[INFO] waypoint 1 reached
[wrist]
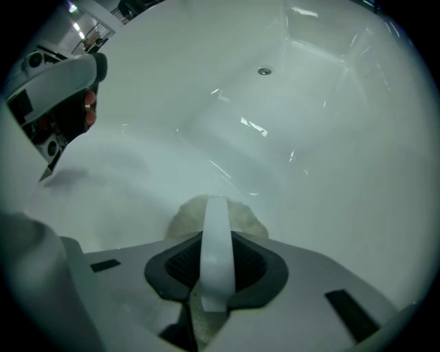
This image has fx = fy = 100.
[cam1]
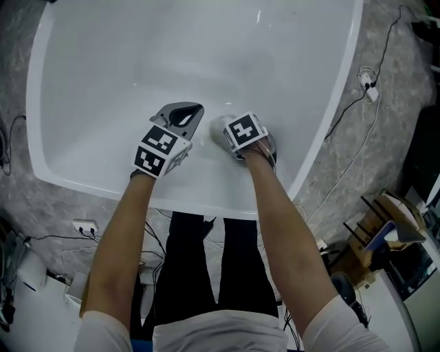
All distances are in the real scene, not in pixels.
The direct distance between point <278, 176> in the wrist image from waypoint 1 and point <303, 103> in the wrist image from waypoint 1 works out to 31.0 centimeters.
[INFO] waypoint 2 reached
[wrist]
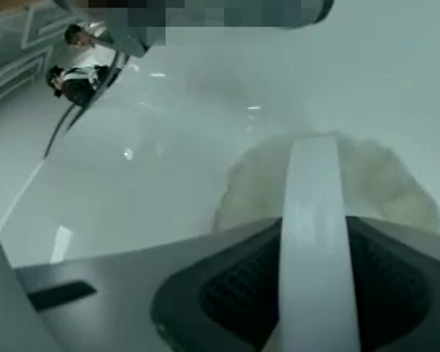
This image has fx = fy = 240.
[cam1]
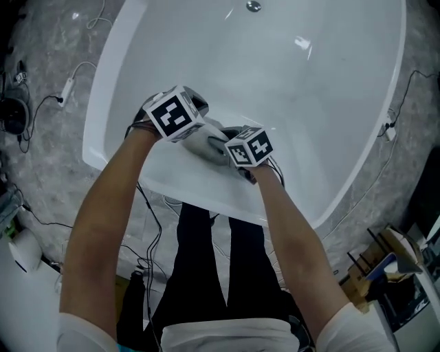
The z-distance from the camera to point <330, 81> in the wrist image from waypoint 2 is 26.4 centimeters.
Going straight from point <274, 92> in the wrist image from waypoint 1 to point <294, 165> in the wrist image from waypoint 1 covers 32.1 centimeters.
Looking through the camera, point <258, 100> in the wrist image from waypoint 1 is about 34.4 centimeters away.
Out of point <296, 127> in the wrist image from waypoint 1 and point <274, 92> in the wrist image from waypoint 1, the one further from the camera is point <274, 92> in the wrist image from waypoint 1.
